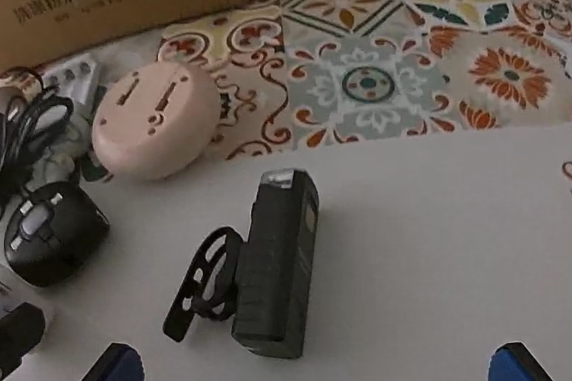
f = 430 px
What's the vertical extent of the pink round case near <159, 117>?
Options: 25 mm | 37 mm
37 mm
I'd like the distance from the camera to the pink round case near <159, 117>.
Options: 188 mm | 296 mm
188 mm
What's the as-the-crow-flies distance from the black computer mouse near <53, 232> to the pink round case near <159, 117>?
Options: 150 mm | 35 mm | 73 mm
73 mm
